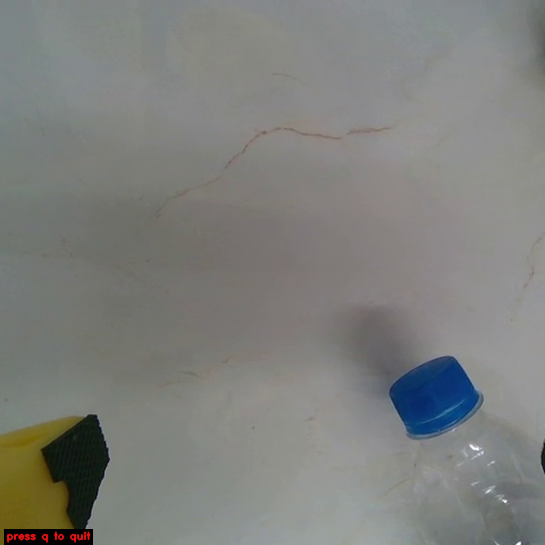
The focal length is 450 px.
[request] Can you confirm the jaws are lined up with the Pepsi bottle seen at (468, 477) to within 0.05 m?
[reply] No.
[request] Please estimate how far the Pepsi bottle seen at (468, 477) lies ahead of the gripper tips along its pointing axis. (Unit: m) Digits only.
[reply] 0.070
